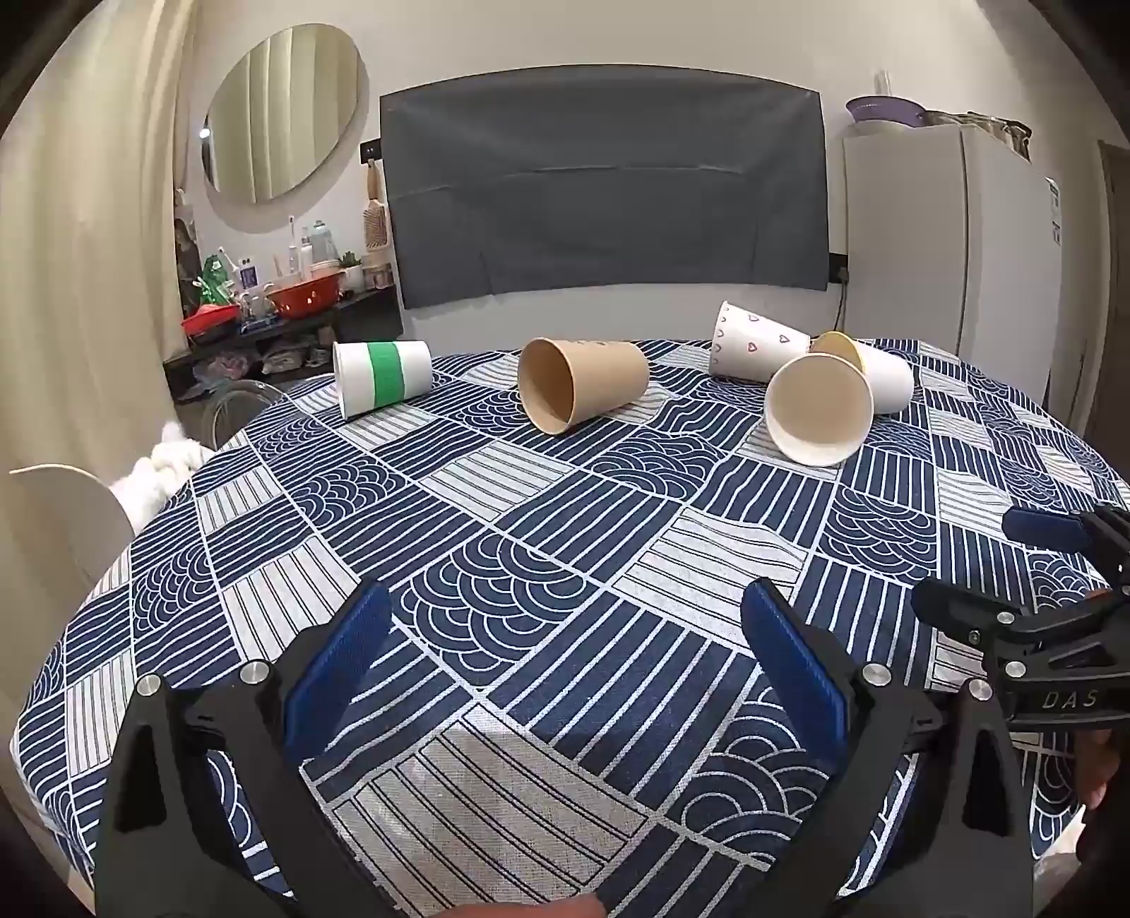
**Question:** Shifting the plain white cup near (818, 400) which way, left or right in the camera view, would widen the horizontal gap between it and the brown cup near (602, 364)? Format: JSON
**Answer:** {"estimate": "right"}

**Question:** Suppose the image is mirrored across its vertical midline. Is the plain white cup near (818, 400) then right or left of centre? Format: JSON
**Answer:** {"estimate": "left"}

